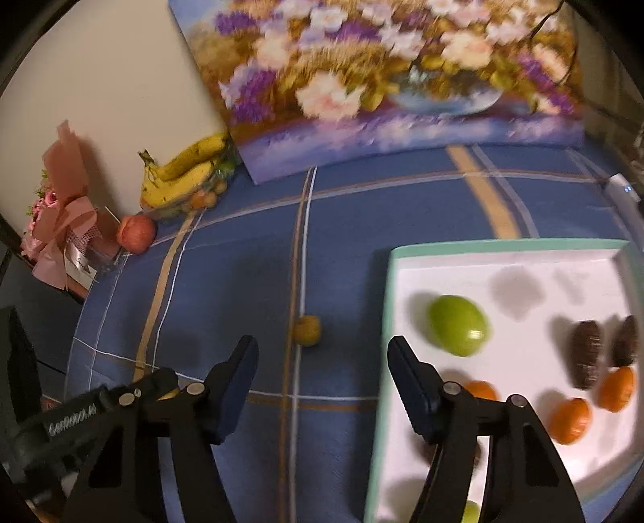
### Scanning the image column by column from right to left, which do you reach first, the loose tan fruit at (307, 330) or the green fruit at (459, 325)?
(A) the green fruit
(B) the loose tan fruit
(A)

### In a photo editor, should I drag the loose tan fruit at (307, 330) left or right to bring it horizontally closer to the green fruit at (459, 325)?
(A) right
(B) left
(A)

